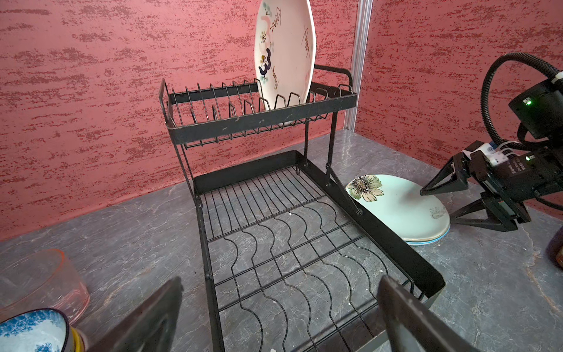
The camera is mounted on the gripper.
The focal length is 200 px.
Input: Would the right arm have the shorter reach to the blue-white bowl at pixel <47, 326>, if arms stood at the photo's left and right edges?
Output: no
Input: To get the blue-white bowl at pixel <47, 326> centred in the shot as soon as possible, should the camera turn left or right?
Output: left
